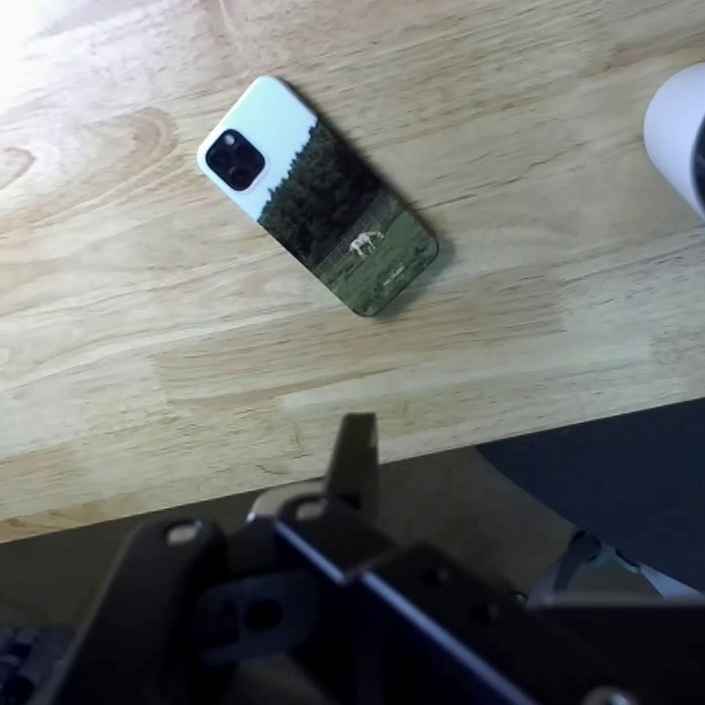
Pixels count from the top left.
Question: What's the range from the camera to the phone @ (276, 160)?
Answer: Its depth is about 43.4 cm.

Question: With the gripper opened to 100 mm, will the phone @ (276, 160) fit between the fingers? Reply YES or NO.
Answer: YES

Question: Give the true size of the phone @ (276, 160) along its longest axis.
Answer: Around 14.8 cm, longest side.

